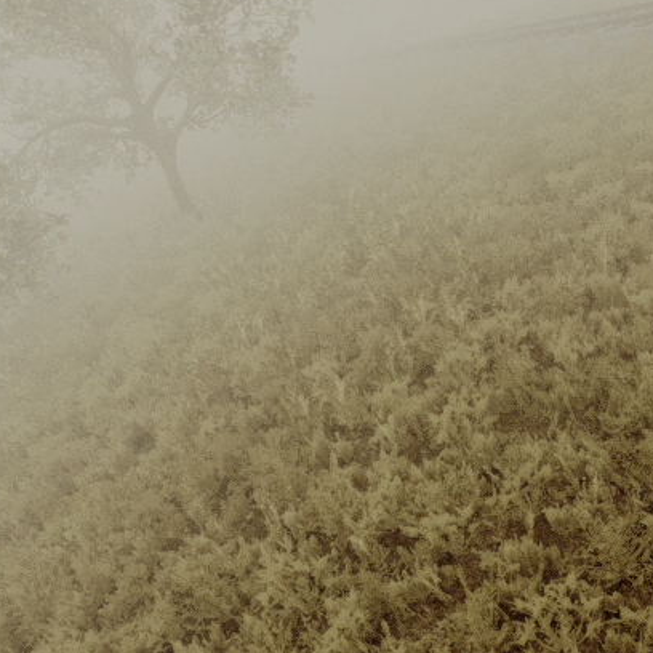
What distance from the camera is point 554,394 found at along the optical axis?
481 cm

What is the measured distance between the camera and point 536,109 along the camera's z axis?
38.7 feet

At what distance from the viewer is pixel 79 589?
18.9ft

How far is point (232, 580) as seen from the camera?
4.67m

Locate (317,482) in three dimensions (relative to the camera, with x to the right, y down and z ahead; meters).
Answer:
(-0.05, 1.52, 5.15)

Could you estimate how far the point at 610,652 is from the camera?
317 centimetres

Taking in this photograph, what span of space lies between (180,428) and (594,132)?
921 cm

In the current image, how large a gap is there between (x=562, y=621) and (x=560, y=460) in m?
1.23

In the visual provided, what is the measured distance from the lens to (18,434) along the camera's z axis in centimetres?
865

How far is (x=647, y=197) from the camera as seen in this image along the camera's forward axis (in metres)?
7.04

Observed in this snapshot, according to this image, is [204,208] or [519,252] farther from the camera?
[204,208]

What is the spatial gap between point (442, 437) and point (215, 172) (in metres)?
18.9

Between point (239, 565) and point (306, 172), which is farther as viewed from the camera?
point (306, 172)

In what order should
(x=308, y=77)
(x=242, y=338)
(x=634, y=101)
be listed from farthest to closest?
1. (x=308, y=77)
2. (x=634, y=101)
3. (x=242, y=338)

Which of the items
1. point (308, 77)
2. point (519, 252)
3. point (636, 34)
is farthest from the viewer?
point (308, 77)

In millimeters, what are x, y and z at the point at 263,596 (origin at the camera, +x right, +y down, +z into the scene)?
(-439, 2001, 3987)

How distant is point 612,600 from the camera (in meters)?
3.27

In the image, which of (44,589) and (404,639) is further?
(44,589)

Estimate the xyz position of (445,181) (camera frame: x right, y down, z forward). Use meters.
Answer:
(2.59, -3.11, 10.61)

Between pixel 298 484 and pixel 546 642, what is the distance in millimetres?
2619

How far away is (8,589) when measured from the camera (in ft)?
17.3

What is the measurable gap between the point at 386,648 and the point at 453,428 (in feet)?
6.37
